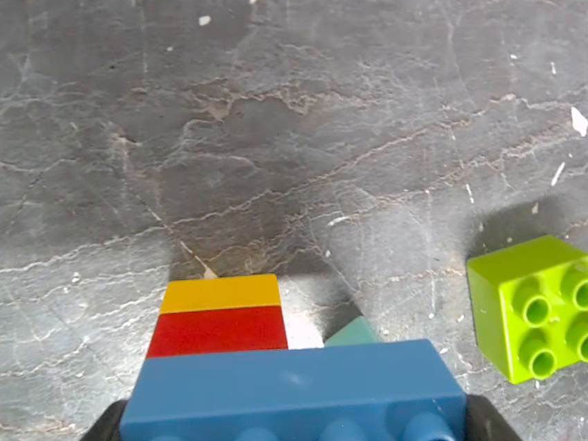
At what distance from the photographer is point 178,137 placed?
0.129m

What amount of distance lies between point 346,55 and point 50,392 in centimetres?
12.6

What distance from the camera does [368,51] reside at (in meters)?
0.132

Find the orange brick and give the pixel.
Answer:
(220, 292)

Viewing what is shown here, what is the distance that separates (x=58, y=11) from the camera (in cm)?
11.6

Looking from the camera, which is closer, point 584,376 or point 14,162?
point 14,162

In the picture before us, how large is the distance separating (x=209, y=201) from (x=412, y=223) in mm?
64

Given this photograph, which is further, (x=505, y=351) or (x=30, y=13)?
(x=505, y=351)

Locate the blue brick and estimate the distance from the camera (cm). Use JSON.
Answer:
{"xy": [294, 418], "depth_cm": 8.2}

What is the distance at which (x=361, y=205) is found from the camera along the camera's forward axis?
0.471 ft

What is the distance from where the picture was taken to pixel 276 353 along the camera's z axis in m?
0.095

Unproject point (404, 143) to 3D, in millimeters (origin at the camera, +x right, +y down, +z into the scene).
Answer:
(34, -23, 141)

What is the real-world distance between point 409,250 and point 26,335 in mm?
116

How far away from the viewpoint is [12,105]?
0.394 feet

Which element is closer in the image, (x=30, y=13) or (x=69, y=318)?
(x=30, y=13)

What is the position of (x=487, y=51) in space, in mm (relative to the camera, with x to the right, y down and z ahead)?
(59, -49, 137)

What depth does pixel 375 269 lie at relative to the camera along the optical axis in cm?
15.0

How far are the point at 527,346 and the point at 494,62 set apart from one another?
3.16 inches

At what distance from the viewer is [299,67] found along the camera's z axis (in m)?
0.129
